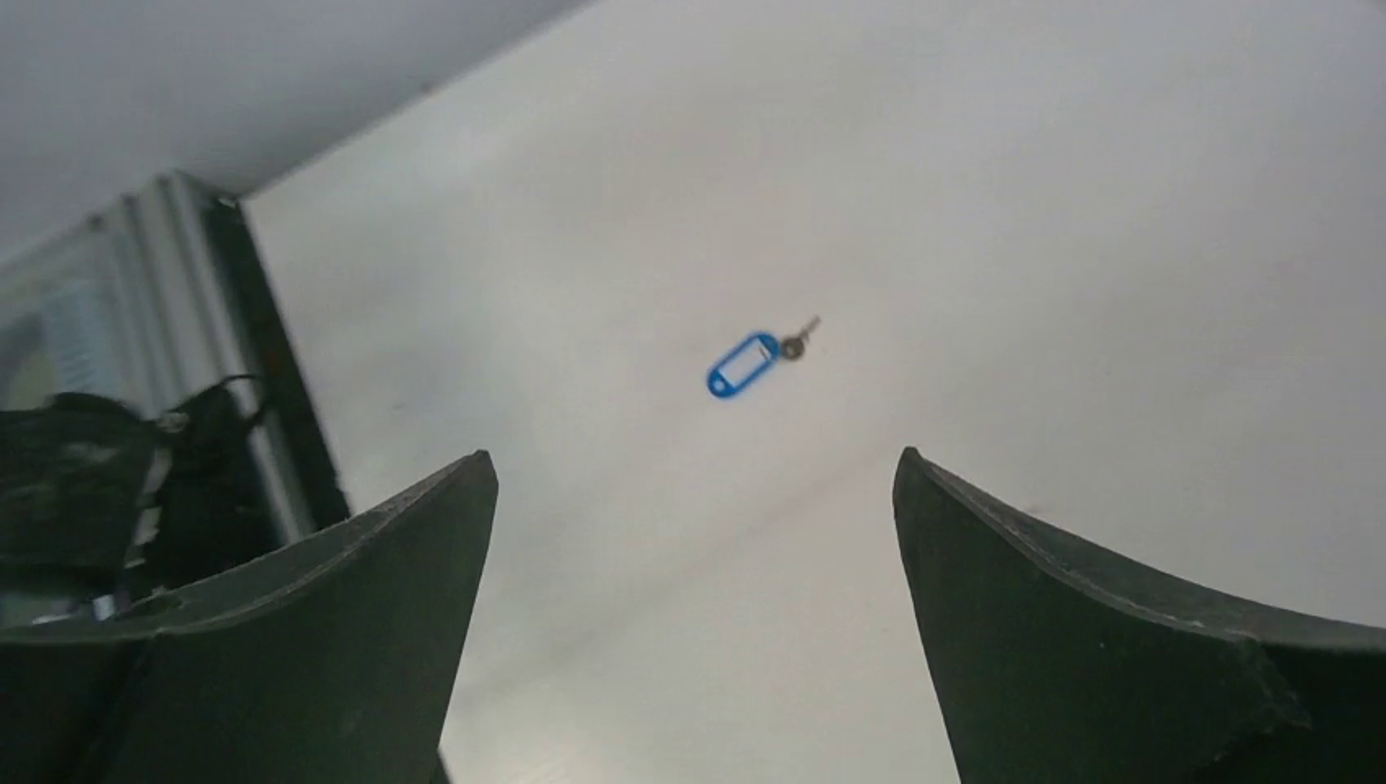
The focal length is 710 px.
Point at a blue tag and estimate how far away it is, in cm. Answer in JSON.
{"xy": [747, 360], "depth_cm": 41.2}
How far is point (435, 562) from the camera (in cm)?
11.5
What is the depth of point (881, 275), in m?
0.42
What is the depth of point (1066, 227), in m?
0.41
